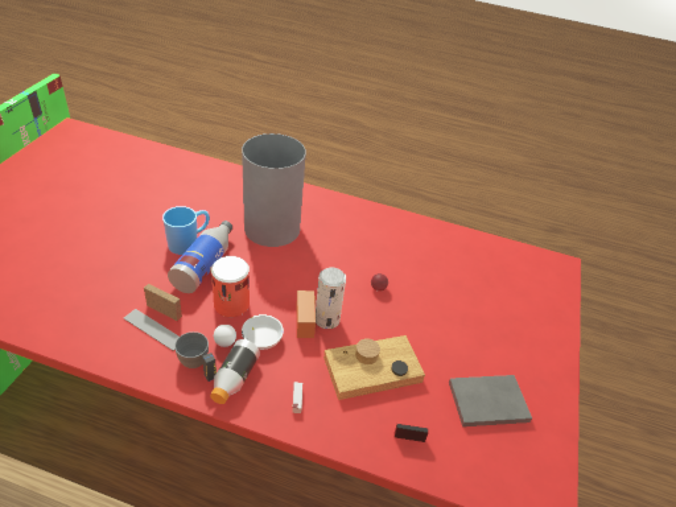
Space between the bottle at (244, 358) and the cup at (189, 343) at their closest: 3.6 cm
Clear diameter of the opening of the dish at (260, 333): 7.7 cm
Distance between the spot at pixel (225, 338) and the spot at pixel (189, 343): 7.1 cm
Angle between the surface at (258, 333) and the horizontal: 1°
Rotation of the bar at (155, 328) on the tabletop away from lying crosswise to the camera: 33°
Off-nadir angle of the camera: 48°
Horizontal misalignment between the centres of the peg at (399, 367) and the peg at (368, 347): 6.8 cm
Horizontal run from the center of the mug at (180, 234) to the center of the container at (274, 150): 21.6 cm
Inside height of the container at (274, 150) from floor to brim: 22.1 cm
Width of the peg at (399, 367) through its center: 3.2 cm
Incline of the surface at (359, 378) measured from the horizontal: 0°
